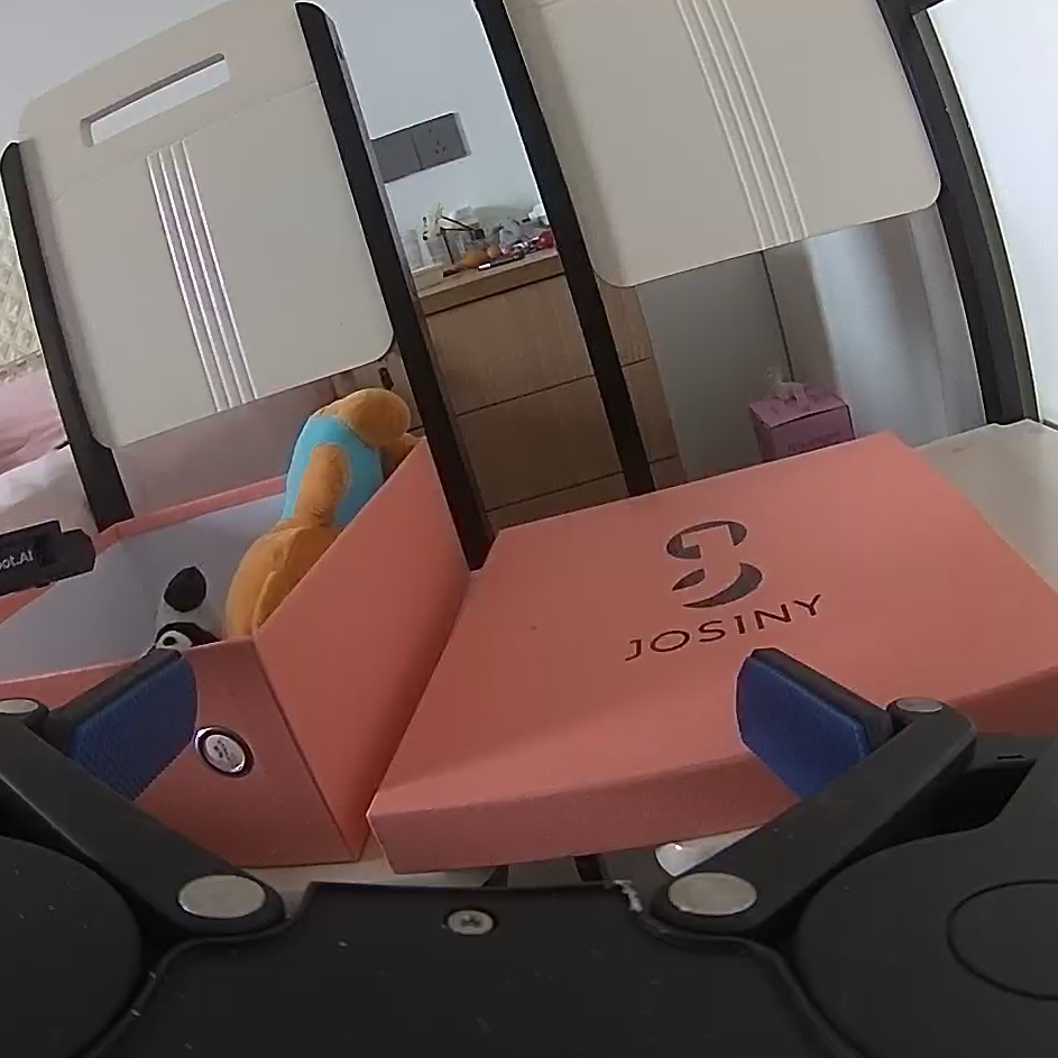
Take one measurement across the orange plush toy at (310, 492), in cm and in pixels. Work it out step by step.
True size ≈ 16.7 cm
Edges: (229, 589), (394, 394)
Size in the image = √((394 - 229)² + (589 - 394)²) = 255 px
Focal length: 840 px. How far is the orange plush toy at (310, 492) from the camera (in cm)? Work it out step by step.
Depth = focal length × true size / size in the image = 840 × 16.7 / 255 = 55.0 cm
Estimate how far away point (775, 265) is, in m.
1.355
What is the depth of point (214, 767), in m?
0.329
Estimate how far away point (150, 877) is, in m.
0.058
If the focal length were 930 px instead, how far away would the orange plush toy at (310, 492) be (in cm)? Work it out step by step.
Depth = focal length × true size / size in the image = 930 × 16.7 / 255 = 60.9 cm
